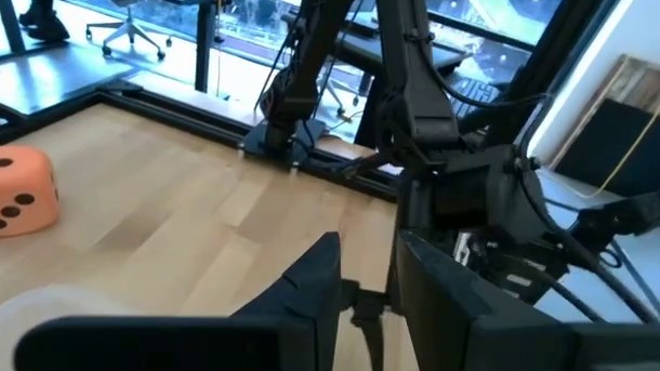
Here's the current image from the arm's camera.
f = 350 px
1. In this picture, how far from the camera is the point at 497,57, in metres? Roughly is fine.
3.17 m
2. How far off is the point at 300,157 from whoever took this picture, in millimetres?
690 mm
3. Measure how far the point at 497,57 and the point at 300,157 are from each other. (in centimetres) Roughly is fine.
315 cm
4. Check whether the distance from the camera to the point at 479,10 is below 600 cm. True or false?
True
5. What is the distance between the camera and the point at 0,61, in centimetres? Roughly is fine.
250 cm
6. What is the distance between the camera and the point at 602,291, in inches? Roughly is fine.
81 in
